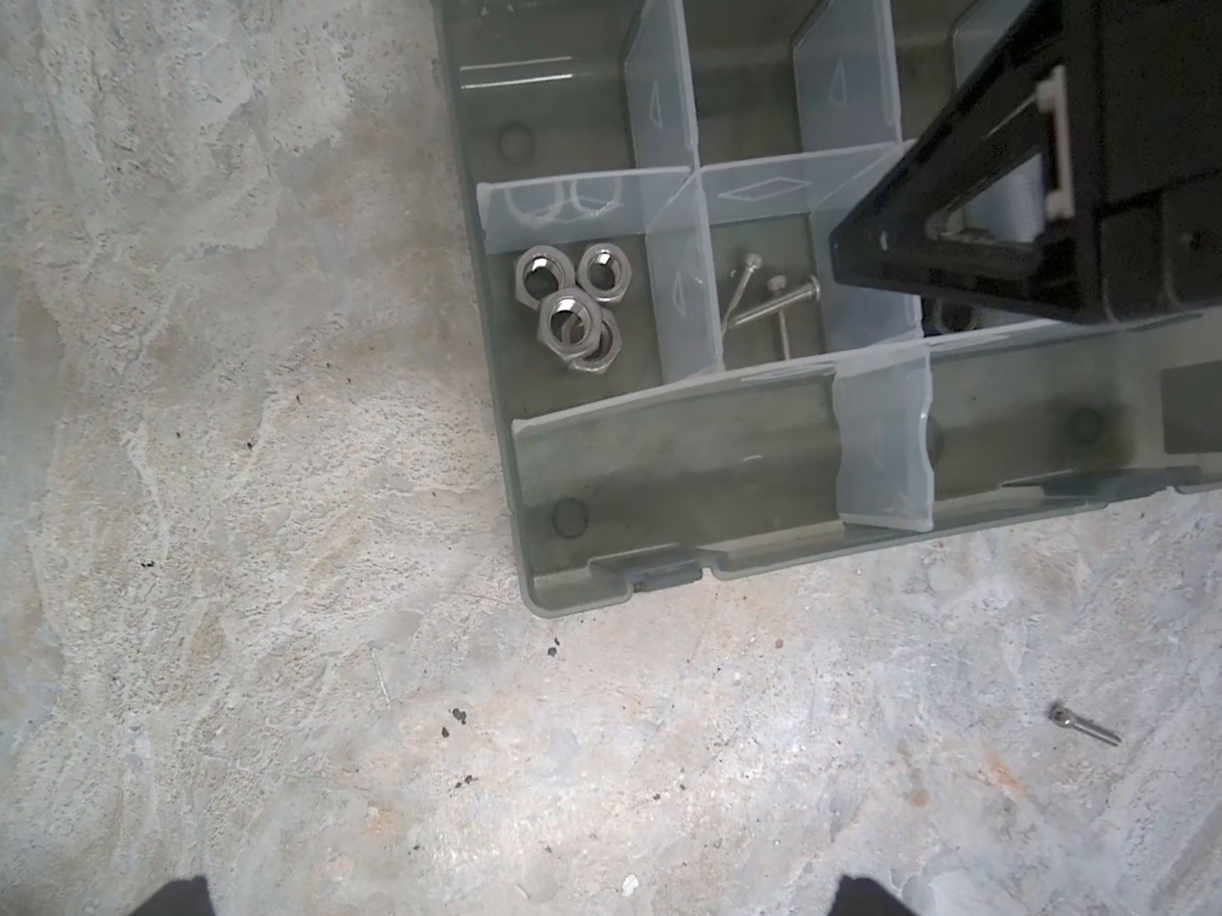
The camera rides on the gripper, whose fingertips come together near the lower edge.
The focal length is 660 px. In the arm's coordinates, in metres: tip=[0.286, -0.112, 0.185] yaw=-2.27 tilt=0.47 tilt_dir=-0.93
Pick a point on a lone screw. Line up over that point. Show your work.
Lone screw: at (1084, 724)
Spot straight below the gripper: (465, 657)
Error right in the picture ≈ 0.289 m
Error up in the picture ≈ -0.036 m
Picture right, in the arm's axes = (cos(yaw), sin(yaw)) = (cos(-2.27), sin(-2.27)) = (-0.644, -0.765)
Picture up, in the arm's axes = (-sin(yaw), cos(yaw)) = (0.765, -0.644)
Move = error right × picture right + error up × picture up = 0.289 × (-0.644, -0.765) + (-0.036) × (0.765, -0.644) = (-0.214, -0.198) m
Target = tip + move = (0.286, -0.112) + (-0.214, -0.198) = (0.072, -0.310) m
Distance to move = √((-0.214)² + (-0.198)²) = 0.292 m
Lined up before the move (within 0.02 m)? 0.292 ≥ 0.02, so no
